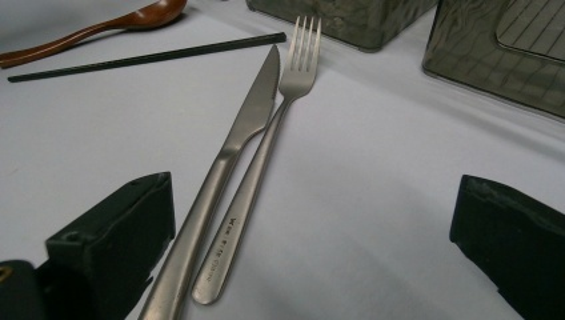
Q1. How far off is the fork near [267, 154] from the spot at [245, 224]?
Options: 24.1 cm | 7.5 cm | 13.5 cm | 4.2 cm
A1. 4.2 cm

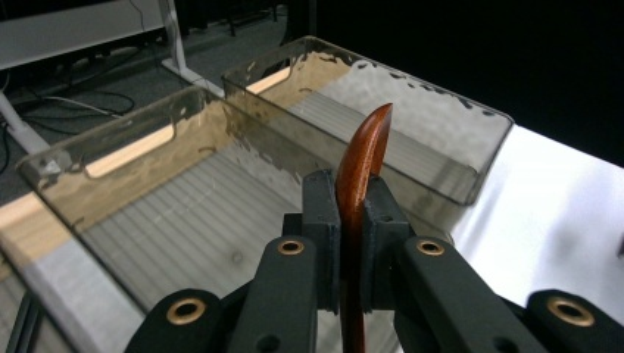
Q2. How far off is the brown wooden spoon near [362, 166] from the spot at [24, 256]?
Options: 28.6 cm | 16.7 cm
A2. 28.6 cm

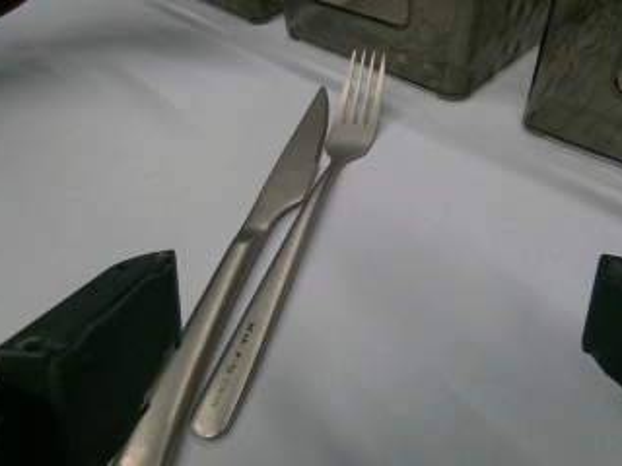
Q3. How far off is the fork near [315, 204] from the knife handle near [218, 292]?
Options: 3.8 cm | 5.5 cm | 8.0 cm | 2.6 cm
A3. 5.5 cm

